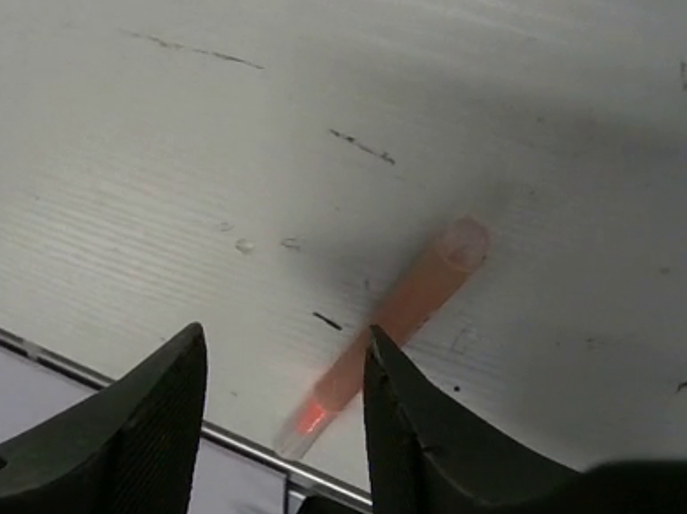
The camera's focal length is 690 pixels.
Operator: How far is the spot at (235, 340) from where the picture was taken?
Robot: Approx. 22.3 centimetres
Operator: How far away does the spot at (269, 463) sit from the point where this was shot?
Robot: Approx. 26.6 centimetres
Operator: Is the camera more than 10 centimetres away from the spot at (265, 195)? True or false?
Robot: True
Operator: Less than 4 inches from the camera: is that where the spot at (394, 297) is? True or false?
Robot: False
